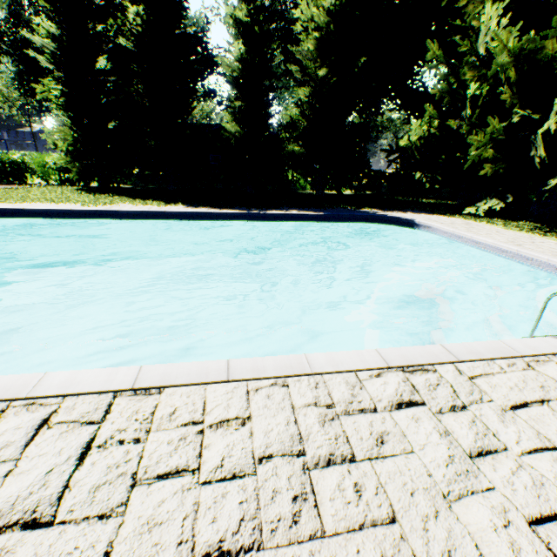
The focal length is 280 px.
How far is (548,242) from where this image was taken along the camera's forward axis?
9.17m

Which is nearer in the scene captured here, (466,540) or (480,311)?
(466,540)

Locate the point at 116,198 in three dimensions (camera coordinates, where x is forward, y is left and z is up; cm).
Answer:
(1405, 819, 402)

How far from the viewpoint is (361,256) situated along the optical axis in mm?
13586

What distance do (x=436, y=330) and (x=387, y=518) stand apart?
534 centimetres

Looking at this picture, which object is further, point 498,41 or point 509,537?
point 498,41

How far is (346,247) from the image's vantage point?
43.8 ft

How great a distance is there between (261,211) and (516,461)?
11779mm

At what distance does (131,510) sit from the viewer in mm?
1655

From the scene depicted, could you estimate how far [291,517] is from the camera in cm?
166

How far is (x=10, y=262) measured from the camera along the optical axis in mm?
11125

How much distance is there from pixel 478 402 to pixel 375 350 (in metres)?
1.01

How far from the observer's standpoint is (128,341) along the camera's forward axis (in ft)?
24.1

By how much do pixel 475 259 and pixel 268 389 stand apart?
31.9 ft

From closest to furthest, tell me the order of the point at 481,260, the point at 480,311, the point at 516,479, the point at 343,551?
the point at 343,551
the point at 516,479
the point at 480,311
the point at 481,260

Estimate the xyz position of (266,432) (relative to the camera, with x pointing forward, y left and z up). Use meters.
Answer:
(2.18, 0.09, -1.20)

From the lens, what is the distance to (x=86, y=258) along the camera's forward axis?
11555mm

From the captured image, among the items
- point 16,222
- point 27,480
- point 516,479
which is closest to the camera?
point 27,480

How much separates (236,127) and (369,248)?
11.4 m

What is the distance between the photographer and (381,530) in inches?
63.7

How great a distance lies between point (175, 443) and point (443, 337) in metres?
5.77

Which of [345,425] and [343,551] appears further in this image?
[345,425]

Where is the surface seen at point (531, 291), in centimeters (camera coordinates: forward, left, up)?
(729, -662, -33)
